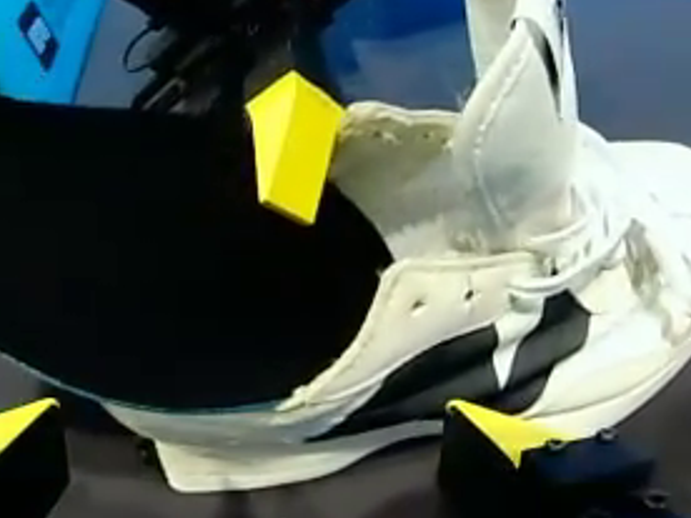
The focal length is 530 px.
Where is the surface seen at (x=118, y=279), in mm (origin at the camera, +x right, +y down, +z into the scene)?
(-52, 5, 116)

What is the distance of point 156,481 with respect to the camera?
8.40 inches

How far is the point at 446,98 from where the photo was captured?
328mm

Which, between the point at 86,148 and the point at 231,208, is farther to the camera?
the point at 231,208

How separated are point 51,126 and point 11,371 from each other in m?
0.217

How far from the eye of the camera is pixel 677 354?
172mm

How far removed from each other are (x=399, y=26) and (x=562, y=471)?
0.381 m

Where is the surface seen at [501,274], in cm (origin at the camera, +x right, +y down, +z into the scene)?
(4.4, 0.5, 14.3)

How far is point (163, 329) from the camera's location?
12.2 centimetres

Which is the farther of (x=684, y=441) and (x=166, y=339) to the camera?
(x=684, y=441)

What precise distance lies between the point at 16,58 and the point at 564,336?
15.82 inches

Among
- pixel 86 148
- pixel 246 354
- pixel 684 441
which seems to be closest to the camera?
pixel 86 148

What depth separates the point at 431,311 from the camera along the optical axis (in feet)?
0.460

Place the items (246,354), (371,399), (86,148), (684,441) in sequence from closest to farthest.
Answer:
(86,148) < (246,354) < (371,399) < (684,441)

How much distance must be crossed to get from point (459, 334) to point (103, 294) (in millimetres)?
97

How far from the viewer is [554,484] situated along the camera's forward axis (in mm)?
72

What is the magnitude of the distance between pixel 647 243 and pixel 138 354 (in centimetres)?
15.8

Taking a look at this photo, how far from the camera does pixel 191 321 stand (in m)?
0.127

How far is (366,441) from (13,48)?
0.371 metres

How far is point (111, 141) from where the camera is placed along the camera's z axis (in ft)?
0.390

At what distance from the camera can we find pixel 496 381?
0.532 ft

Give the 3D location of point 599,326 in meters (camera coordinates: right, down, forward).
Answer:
(0.088, 0.024, 0.166)

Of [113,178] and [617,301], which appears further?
[617,301]
